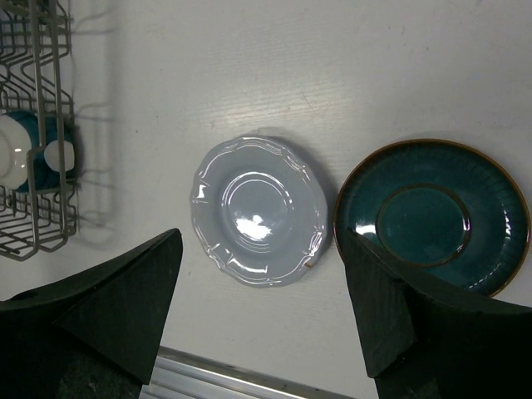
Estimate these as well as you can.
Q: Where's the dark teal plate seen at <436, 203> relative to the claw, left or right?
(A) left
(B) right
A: (B)
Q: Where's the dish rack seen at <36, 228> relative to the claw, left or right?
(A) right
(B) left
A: (B)
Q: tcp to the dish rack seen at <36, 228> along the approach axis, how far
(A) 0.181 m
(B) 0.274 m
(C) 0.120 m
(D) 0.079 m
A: (C)
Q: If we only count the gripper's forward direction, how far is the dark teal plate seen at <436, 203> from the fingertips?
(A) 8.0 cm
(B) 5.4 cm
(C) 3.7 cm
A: (A)
